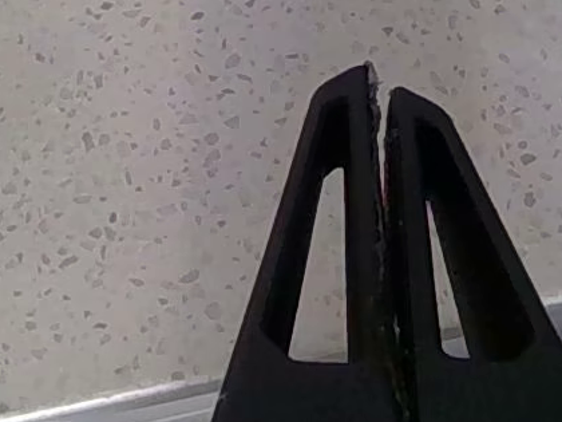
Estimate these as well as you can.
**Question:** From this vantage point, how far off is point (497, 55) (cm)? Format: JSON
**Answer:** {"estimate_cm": 28.3}

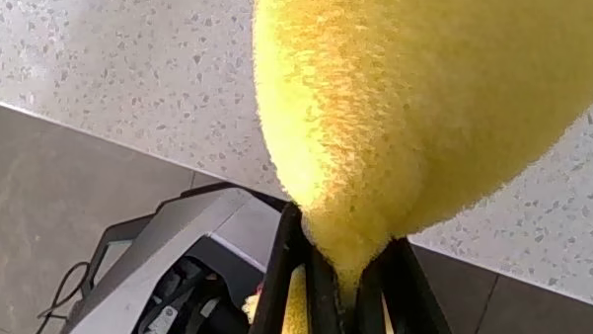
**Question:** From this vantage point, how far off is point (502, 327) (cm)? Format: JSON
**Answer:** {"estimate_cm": 115.6}

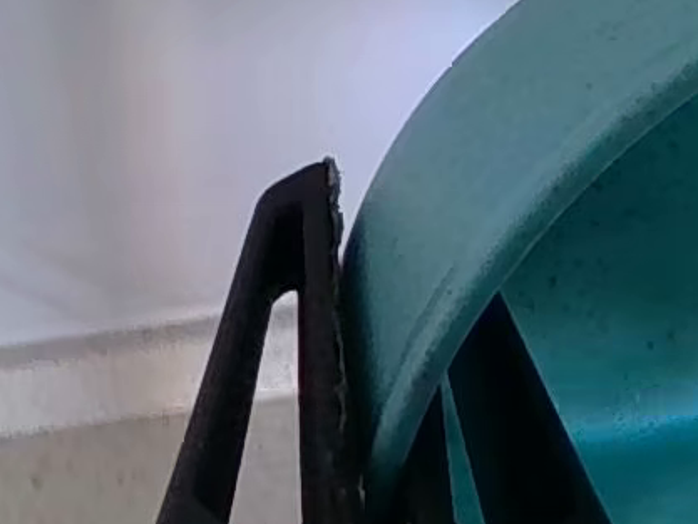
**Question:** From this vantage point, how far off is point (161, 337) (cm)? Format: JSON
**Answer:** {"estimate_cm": 43.2}

